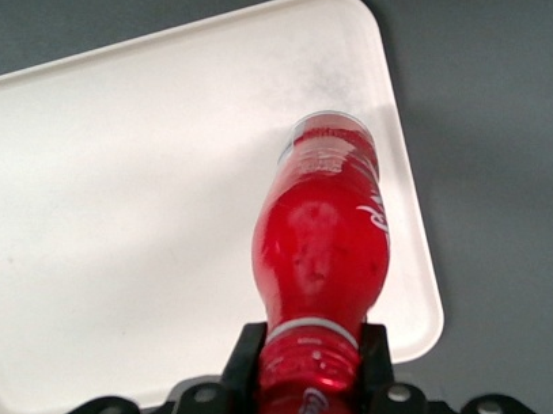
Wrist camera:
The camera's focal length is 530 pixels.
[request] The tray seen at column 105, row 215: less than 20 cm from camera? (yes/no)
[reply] no
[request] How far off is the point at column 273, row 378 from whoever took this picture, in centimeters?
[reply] 12.4 cm
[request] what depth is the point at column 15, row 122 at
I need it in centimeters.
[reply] 38.7 cm
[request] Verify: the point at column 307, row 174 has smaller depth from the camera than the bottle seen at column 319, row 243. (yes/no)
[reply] no
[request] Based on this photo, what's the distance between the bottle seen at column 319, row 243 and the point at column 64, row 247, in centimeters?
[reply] 30.0 cm
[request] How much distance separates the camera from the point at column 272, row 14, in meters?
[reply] 0.332 m
